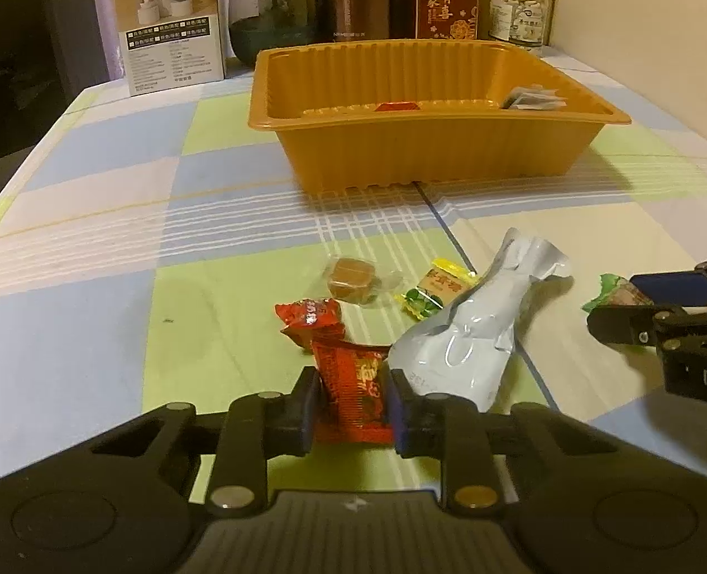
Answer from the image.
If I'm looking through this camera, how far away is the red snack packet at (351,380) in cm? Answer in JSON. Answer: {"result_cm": 14.9}
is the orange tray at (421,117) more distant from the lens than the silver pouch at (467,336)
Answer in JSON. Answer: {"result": true}
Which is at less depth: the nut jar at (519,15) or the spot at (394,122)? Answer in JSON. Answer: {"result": "spot at (394,122)"}
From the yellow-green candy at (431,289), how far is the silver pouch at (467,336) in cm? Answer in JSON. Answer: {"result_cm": 3.5}
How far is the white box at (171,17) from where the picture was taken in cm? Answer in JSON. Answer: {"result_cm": 39.7}
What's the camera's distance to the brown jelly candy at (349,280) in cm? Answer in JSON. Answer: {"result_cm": 20.6}
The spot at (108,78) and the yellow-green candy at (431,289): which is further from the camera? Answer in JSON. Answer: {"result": "spot at (108,78)"}
